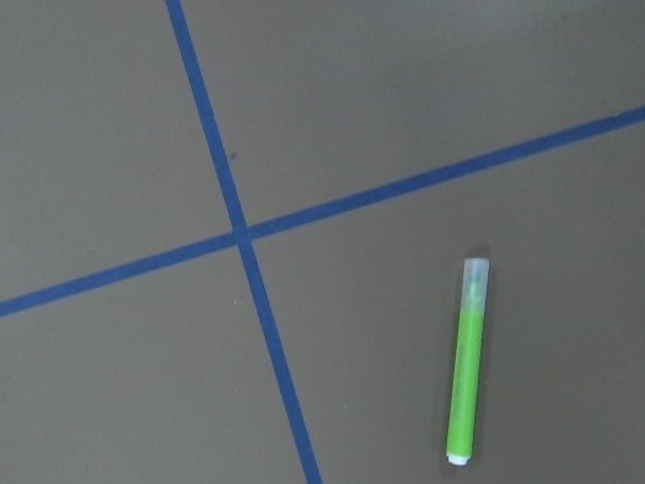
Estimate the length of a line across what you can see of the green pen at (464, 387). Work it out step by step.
Physical size ≈ 13.7 cm
Edges: (457, 465), (477, 258)
Size in the image = √((477 - 457)² + (465 - 258)²) = 208 px
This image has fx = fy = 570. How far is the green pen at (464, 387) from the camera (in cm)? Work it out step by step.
Depth = focal length × physical size / size in the image = 570 × 13.7 / 208 = 37.5 cm
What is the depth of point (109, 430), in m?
0.393
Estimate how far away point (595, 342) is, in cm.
38.5
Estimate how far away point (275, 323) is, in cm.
39.2
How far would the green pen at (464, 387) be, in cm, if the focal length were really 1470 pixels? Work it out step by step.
Depth = focal length × physical size / size in the image = 1470 × 13.7 / 208 = 96.8 cm
